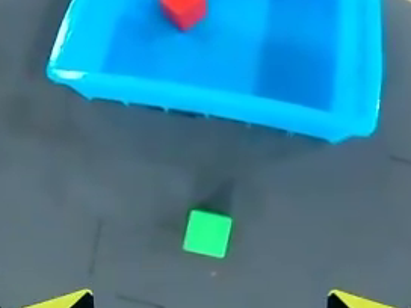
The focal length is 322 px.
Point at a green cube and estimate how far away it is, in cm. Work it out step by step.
Position in the image: (209, 233)
Endpoints: (186, 229), (229, 237)
Size in the image = sqrt((229 - 186)^2 + (237 - 229)^2) = 44 px
Physical size: about 3.1 cm
Depth = focal length * physical size / size in the image = 322 * 3.1 / 44 = 22.7 cm
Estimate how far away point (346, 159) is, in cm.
25.5
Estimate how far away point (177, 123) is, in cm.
25.8
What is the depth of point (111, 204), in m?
0.26
